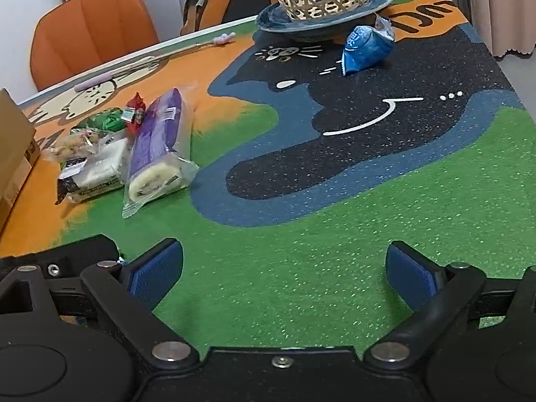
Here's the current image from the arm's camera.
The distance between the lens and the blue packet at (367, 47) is 30 centimeters.
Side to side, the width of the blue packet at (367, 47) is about 4 centimeters.
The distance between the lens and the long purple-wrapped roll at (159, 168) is 25 centimeters.
